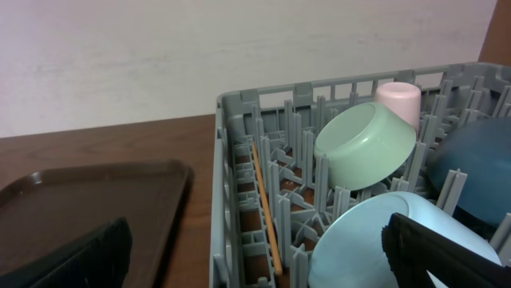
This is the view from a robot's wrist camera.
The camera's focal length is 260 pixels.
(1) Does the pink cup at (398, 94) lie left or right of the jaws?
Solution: Right.
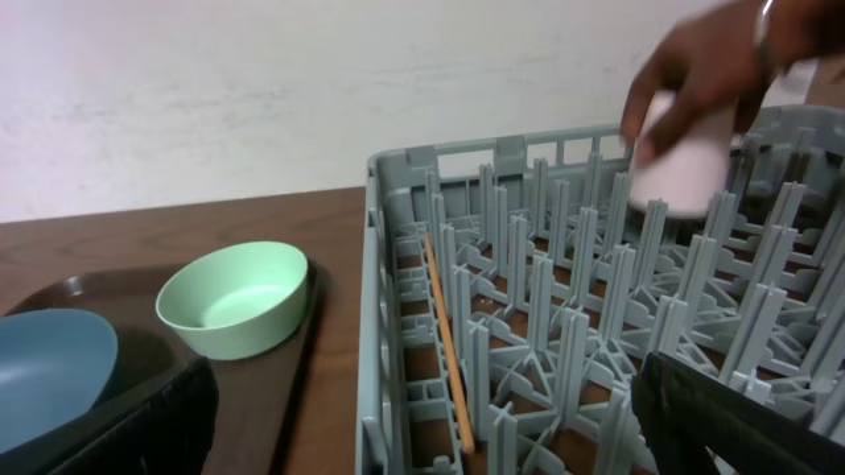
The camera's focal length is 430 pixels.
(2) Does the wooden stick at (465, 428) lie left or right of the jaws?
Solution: Right.
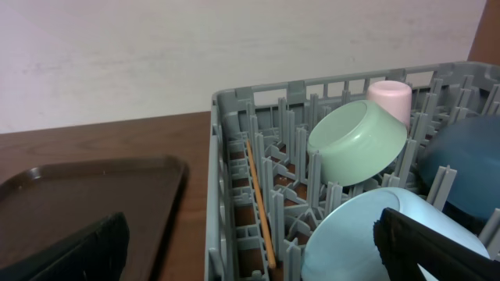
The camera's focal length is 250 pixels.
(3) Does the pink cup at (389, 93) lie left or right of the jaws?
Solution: Right.
